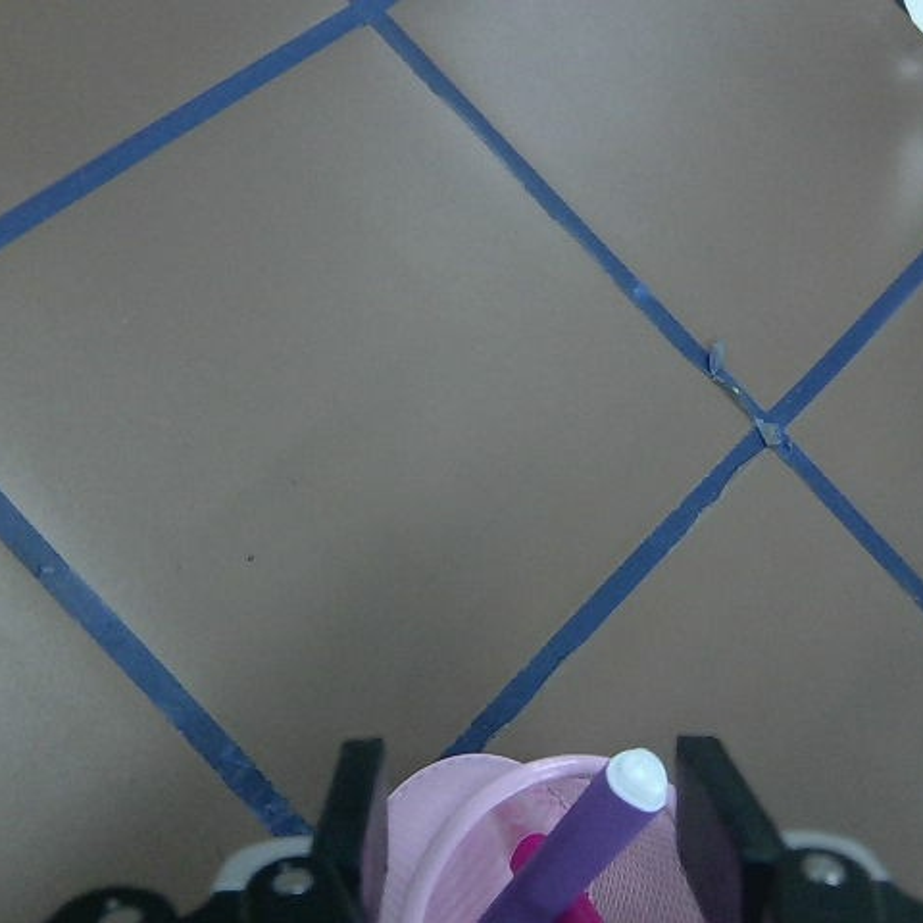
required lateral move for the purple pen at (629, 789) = right
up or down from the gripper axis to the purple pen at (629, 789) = down
